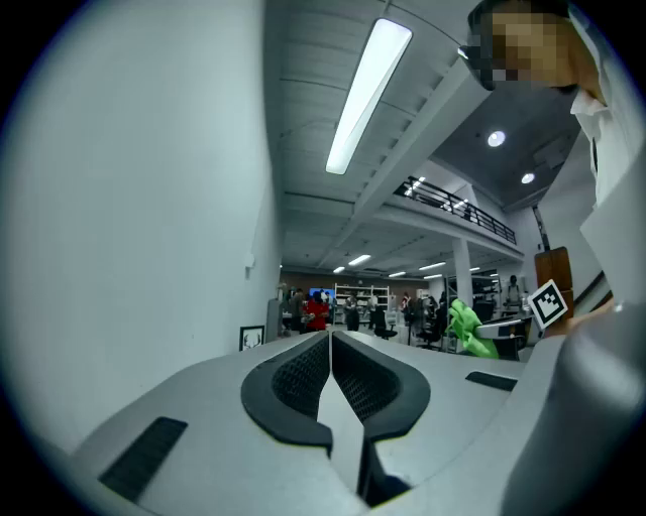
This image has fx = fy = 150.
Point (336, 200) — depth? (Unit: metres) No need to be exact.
2.3 meters.
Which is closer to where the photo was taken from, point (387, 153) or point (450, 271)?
Point (387, 153).
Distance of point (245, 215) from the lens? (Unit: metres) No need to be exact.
0.8 meters.
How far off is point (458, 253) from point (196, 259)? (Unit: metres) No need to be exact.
4.0 meters.
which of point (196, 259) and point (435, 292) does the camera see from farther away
Point (435, 292).
